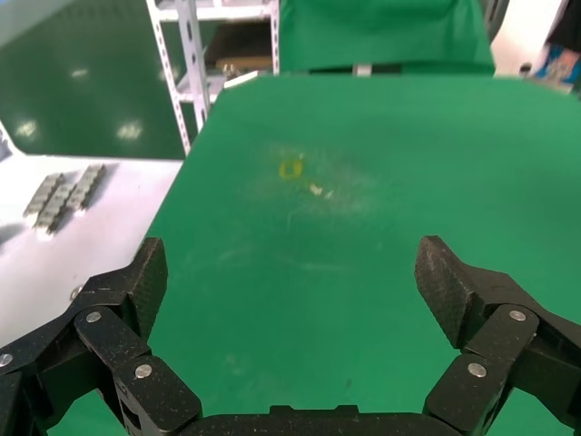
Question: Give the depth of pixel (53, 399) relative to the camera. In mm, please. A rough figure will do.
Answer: approximately 93 millimetres

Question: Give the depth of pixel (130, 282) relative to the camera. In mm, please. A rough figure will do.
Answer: approximately 119 millimetres

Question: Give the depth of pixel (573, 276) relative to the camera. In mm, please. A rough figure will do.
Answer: approximately 423 millimetres

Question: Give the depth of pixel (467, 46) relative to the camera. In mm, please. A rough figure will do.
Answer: approximately 1223 millimetres

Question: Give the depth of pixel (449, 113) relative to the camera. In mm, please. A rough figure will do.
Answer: approximately 653 millimetres

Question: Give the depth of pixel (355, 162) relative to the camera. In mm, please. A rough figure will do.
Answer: approximately 566 millimetres

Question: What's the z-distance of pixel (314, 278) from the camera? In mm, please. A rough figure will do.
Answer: approximately 422 millimetres

